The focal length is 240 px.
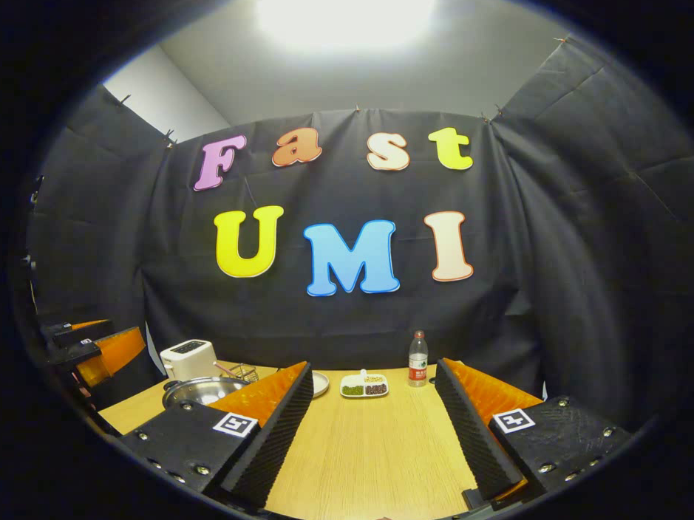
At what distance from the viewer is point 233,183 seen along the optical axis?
37.23 inches

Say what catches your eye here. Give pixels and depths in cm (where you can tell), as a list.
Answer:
- wire basket (245, 372)
- plastic bottle (418, 359): 64.7 cm
- pot (202, 391)

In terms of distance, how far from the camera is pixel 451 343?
792 millimetres

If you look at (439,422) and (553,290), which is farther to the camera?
(553,290)

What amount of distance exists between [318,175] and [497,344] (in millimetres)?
1046

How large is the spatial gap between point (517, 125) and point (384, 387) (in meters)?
1.287

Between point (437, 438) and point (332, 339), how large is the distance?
56.4 centimetres

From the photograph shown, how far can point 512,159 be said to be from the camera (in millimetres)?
743

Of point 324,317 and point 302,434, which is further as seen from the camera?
point 324,317

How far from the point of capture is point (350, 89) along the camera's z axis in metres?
1.804

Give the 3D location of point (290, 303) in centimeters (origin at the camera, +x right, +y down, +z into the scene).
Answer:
(-21.7, 18.5, 87.9)

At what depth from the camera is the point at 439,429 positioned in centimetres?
39.8

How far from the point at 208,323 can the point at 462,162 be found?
1.369m

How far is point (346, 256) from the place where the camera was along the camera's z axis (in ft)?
2.836

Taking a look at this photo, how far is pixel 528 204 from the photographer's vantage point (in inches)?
26.51

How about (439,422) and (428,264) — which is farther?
(428,264)

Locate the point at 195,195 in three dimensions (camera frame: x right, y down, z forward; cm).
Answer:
(-75.6, -36.3, 96.4)

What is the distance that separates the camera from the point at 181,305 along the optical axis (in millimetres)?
922
